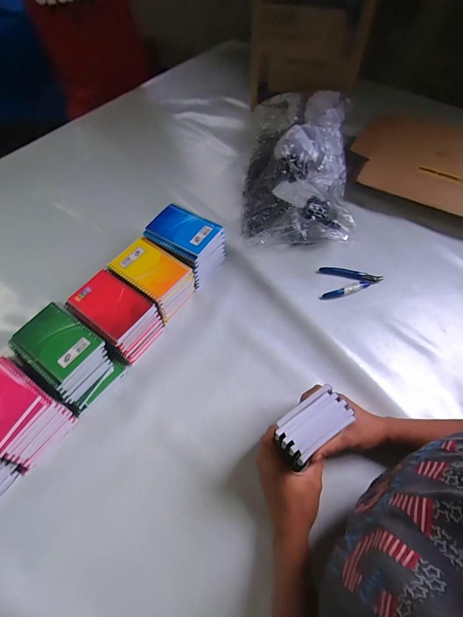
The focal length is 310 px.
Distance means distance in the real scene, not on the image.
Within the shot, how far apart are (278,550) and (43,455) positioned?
14.51 inches

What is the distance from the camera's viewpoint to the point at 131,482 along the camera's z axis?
460mm

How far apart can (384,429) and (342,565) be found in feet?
0.680

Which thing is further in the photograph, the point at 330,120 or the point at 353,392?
the point at 330,120

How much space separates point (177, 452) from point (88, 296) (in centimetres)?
29.7

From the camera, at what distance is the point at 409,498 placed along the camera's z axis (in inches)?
10.53

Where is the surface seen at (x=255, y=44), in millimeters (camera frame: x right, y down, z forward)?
(63, -689, 814)

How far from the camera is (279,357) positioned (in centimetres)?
54.7

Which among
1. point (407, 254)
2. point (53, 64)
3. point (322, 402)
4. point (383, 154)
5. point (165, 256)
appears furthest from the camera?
point (53, 64)

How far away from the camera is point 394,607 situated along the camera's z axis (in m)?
0.192

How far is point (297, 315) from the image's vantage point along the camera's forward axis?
1.888 feet

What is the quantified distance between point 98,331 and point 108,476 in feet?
0.716

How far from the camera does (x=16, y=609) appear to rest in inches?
15.21

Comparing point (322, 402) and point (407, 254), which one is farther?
point (407, 254)

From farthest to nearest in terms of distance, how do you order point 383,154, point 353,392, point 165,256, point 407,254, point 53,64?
point 53,64 > point 383,154 > point 407,254 > point 165,256 > point 353,392

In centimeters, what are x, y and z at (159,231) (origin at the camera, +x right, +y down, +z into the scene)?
(-14.0, -15.0, 60.4)

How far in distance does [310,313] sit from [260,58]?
28.96 inches

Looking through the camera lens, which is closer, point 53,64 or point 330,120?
point 330,120

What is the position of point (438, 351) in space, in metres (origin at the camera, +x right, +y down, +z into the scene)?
(0.350, 0.072, 0.526)

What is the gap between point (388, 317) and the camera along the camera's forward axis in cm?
56.2

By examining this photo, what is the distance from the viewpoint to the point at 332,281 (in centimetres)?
61.9

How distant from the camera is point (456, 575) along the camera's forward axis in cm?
19.5

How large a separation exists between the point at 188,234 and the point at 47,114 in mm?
1672
